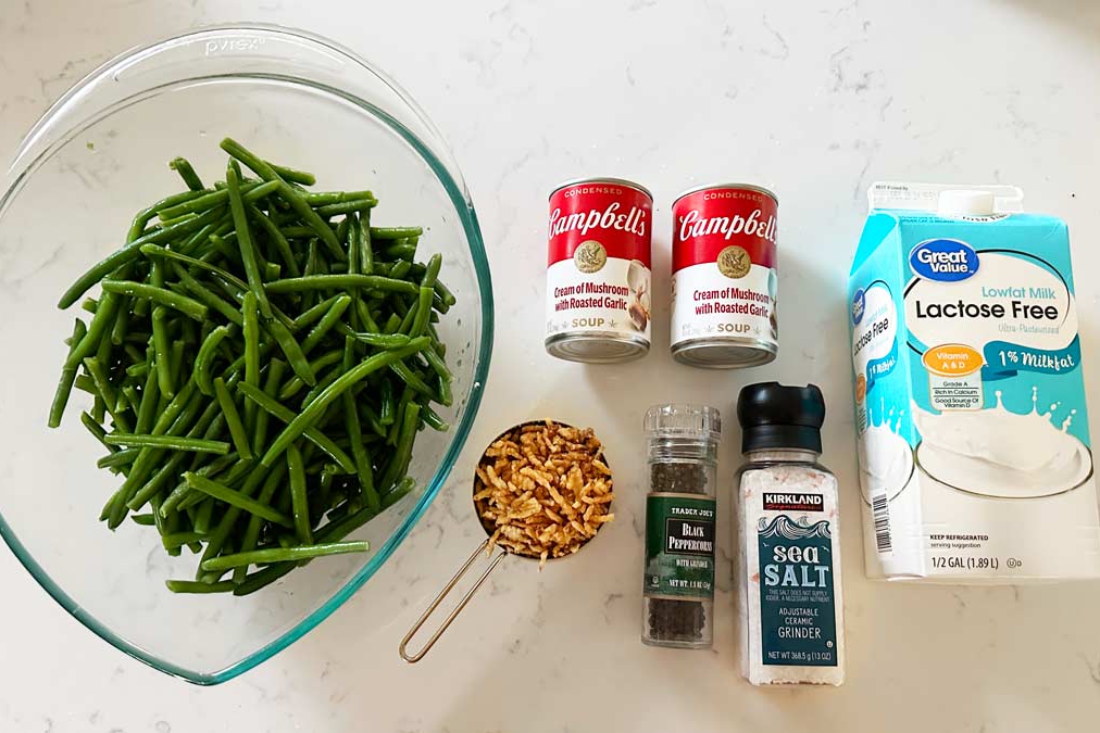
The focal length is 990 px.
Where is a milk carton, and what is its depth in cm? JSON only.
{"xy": [970, 390], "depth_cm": 51.2}
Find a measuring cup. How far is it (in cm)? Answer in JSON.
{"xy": [472, 558], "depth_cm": 56.4}
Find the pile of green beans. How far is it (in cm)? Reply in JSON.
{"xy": [255, 369], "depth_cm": 47.2}
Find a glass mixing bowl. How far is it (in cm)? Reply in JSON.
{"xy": [89, 225], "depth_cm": 53.3}
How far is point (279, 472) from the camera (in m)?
0.482
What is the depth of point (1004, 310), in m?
0.520
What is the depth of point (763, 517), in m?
0.528
